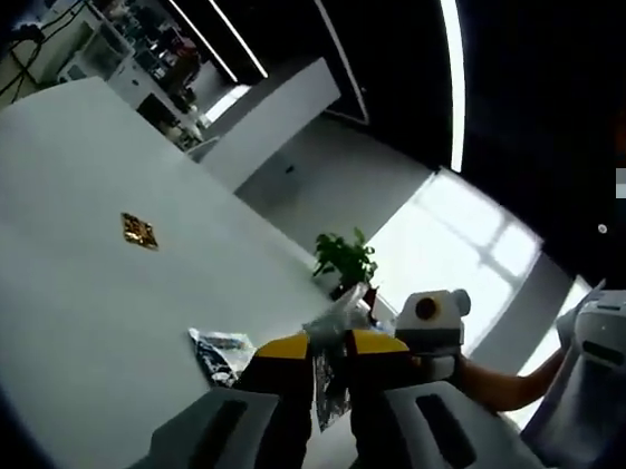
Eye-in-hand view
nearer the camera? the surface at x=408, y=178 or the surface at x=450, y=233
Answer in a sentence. Of the surface at x=408, y=178 and the surface at x=450, y=233, the one in front from the camera's view is the surface at x=450, y=233.
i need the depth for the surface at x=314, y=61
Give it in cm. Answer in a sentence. Along the camera's viewing axis, the surface at x=314, y=61 is 248cm out.
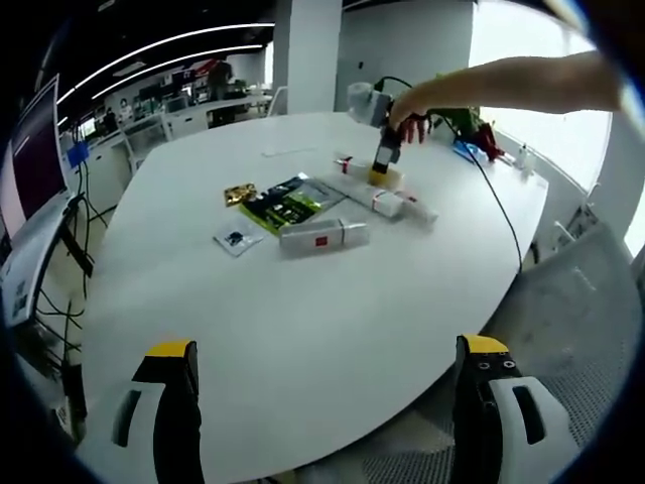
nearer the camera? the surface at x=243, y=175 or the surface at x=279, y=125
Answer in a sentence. Of the surface at x=243, y=175 and the surface at x=279, y=125, the one in front from the camera's view is the surface at x=243, y=175.
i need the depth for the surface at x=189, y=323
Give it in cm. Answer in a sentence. Along the camera's viewing axis, the surface at x=189, y=323 is 19cm out.
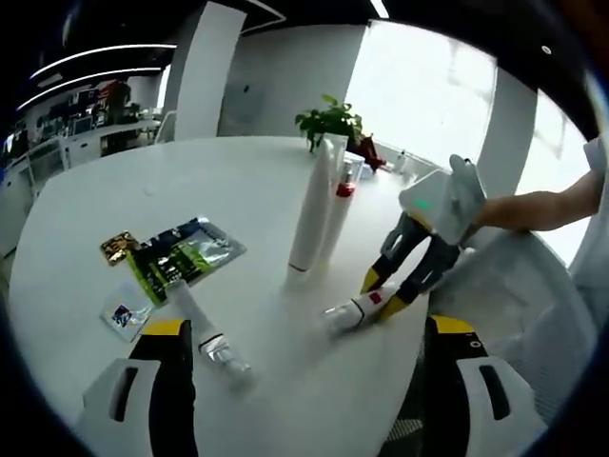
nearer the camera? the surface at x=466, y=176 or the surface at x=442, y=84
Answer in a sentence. Of the surface at x=466, y=176 and the surface at x=442, y=84, the one in front from the camera's view is the surface at x=466, y=176.
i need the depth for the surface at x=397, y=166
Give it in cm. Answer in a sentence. Along the camera's viewing axis, the surface at x=397, y=166 is 137cm out.
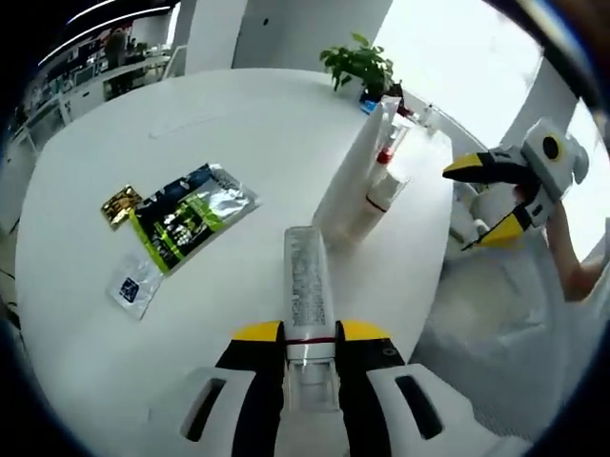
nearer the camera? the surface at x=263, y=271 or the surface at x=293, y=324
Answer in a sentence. Of the surface at x=263, y=271 and the surface at x=293, y=324, the one in front from the camera's view is the surface at x=293, y=324.
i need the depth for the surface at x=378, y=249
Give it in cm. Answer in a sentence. Along the camera's viewing axis, the surface at x=378, y=249 is 28cm out.
